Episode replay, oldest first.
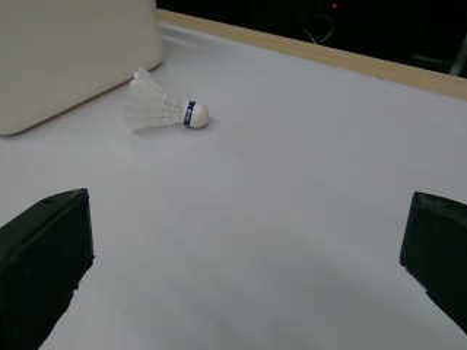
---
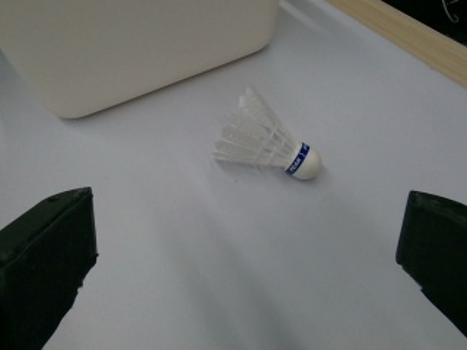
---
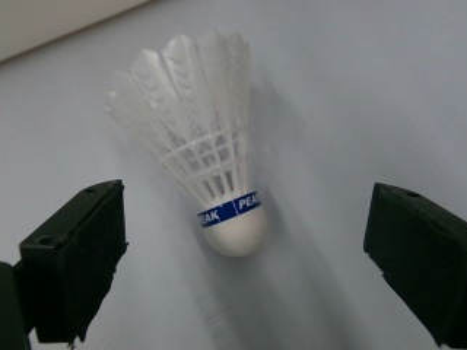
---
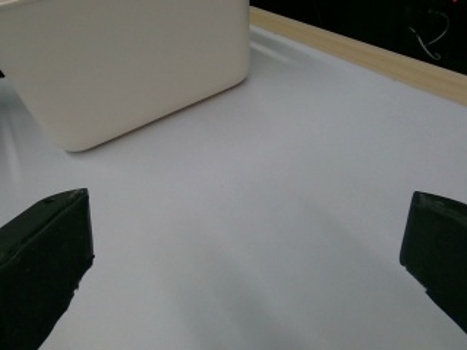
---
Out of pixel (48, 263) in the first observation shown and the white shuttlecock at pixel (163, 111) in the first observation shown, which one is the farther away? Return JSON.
{"result": "white shuttlecock at pixel (163, 111) in the first observation shown"}
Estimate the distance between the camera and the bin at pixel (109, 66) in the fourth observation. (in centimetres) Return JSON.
{"result_cm": 27.8}
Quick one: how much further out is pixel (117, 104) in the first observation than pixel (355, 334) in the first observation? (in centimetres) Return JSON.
{"result_cm": 19.6}
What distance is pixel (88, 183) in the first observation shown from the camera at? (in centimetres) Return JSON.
{"result_cm": 27.9}
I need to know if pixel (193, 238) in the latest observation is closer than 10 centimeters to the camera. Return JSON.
{"result": false}
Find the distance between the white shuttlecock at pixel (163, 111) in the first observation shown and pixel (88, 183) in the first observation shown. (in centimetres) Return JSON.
{"result_cm": 10.0}
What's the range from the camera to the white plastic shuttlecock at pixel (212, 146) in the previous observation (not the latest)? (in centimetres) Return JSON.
{"result_cm": 10.3}
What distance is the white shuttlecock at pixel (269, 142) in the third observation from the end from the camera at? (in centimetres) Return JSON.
{"result_cm": 23.3}
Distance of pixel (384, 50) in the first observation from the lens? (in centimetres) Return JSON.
{"result_cm": 154.7}
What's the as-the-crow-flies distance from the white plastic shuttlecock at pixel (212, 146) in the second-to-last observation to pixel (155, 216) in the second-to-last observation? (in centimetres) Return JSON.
{"result_cm": 6.0}
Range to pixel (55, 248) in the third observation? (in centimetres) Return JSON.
{"result_cm": 6.1}
